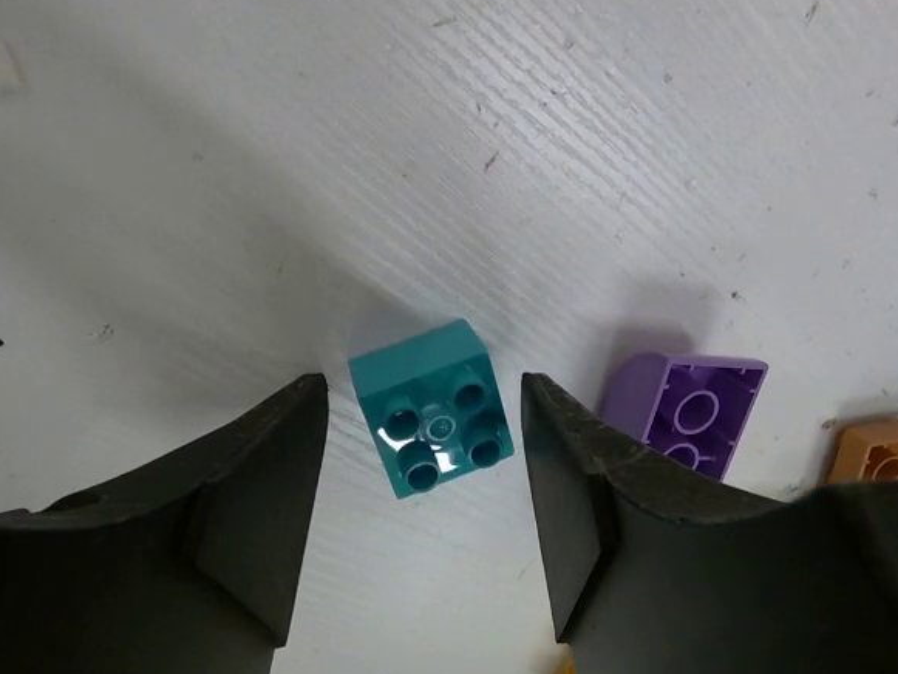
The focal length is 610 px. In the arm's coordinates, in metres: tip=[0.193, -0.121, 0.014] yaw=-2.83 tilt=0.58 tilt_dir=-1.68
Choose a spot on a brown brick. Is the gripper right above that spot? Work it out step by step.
Brown brick: at (880, 450)
Where the gripper would land: (419, 385)
Offset right in the image ≈ 0.158 m
Offset up in the image ≈ -0.047 m
Image right, in the arm's axes = (cos(yaw), sin(yaw)) = (cos(-2.83), sin(-2.83)) = (-0.952, -0.307)
Image up, in the arm's axes = (-sin(yaw), cos(yaw)) = (0.307, -0.952)
Move = offset right · image right + offset up · image up = 0.158 · (-0.952, -0.307) + (-0.047) · (0.307, -0.952) = (-0.165, -0.004) m
Target = tip + move = (0.193, -0.121) + (-0.165, -0.004) = (0.028, -0.125) m
Distance to move = √((-0.165)² + (-0.004)²) = 0.165 m
Lined up (within 0.02 m)? 0.165 ≥ 0.02, so no
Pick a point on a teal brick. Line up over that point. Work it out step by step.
Teal brick: at (433, 428)
Where the gripper would land: (419, 385)
Offset right in the image ≈ 0.000 m
Offset up in the image ≈ -0.005 m
Image right, in the arm's axes = (cos(yaw), sin(yaw)) = (cos(-2.83), sin(-2.83)) = (-0.952, -0.307)
Image up, in the arm's axes = (-sin(yaw), cos(yaw)) = (0.307, -0.952)
Move = offset right · image right + offset up · image up = 0.000 · (-0.952, -0.307) + (-0.005) · (0.307, -0.952) = (-0.002, 0.005) m
Target = tip + move = (0.193, -0.121) + (-0.002, 0.005) = (0.191, -0.116) m
Distance to move = √((-0.002)² + 0.005²) = 0.005 m
Already lined up (within 0.02 m)? 0.005 < 0.02, so yes
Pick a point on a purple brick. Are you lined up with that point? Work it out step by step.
Purple brick: at (687, 411)
Where the gripper would land: (419, 385)
Offset right in the image ≈ 0.071 m
Offset up in the image ≈ -0.012 m
Image right, in the arm's axes = (cos(yaw), sin(yaw)) = (cos(-2.83), sin(-2.83)) = (-0.952, -0.307)
Image up, in the arm's axes = (-sin(yaw), cos(yaw)) = (0.307, -0.952)
Move = offset right · image right + offset up · image up = 0.071 · (-0.952, -0.307) + (-0.012) · (0.307, -0.952) = (-0.071, -0.010) m
Target = tip + move = (0.193, -0.121) + (-0.071, -0.010) = (0.122, -0.131) m
Distance to move = √((-0.071)² + (-0.010)²) = 0.072 m
Lined up (within 0.02 m)? 0.072 ≥ 0.02, so no
